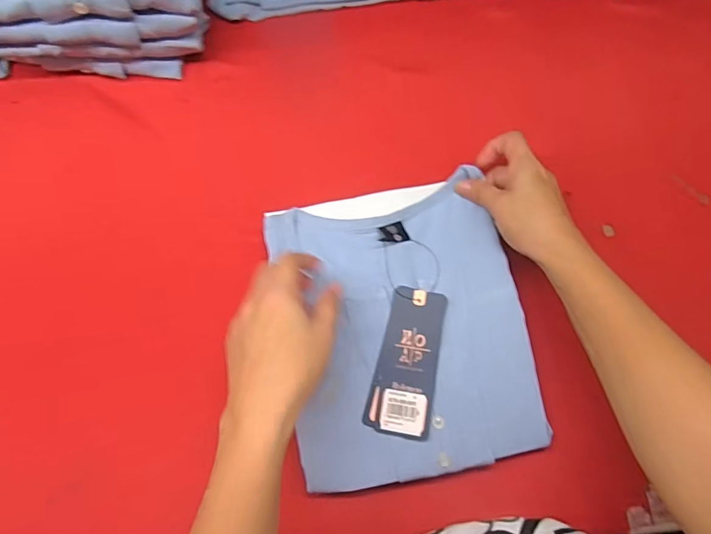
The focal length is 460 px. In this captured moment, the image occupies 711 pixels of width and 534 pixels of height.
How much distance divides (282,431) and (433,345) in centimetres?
15.2

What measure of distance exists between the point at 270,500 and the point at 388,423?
0.406 feet

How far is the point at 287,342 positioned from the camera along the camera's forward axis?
1.010 ft

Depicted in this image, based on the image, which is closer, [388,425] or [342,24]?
[388,425]

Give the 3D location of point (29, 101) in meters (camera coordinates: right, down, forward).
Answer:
(-0.360, -0.183, 0.509)

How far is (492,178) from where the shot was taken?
1.445 feet

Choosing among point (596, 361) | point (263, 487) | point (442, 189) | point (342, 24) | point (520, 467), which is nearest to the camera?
point (263, 487)

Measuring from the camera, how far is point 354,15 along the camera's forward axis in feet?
1.712

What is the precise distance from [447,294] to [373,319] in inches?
2.70

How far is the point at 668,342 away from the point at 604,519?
0.586ft

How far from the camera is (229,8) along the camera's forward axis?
506mm

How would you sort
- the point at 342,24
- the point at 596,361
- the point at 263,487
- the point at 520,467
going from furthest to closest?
the point at 342,24 → the point at 520,467 → the point at 596,361 → the point at 263,487

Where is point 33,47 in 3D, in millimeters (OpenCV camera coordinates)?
(-309, -211, 442)

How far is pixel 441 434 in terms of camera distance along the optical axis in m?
0.375

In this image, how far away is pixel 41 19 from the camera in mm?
419

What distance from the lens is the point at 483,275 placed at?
1.324 feet

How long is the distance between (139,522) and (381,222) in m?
0.452

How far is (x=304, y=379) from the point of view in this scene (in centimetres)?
30.7

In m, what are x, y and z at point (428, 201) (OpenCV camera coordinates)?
(0.069, -0.062, 0.435)

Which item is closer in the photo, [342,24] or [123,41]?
[123,41]

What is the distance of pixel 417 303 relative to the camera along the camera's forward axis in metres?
0.397

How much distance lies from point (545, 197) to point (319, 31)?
1.071 ft

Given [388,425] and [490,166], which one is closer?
[388,425]
